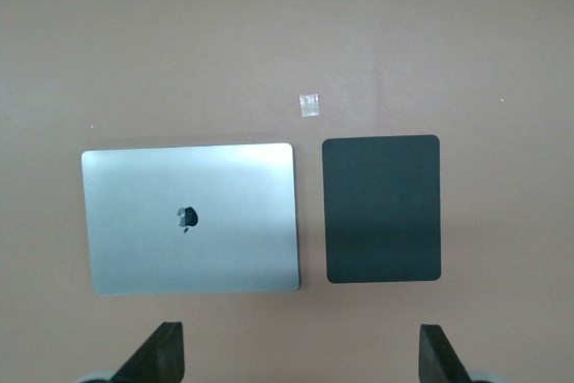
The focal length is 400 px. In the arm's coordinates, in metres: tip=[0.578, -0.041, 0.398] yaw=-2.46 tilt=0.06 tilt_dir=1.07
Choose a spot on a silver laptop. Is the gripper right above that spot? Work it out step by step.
Silver laptop: at (187, 219)
Where the gripper would land: (335, 194)
Error right in the image ≈ -0.211 m
Error up in the image ≈ -0.030 m
Image right, in the arm's axes = (cos(yaw), sin(yaw)) = (cos(-2.46), sin(-2.46)) = (-0.777, -0.630)
Image up, in the arm's axes = (-sin(yaw), cos(yaw)) = (0.630, -0.777)
Move = error right * image right + error up * image up = -0.211 * (-0.777, -0.630) + (-0.030) * (0.630, -0.777) = (0.145, 0.156) m
Target = tip + move = (0.578, -0.041) + (0.145, 0.156) = (0.723, 0.115) m
Length of the move = sqrt(0.145^2 + 0.156^2) = 0.213 m
Lined up (within 0.02 m)? 0.213 >= 0.02, so no
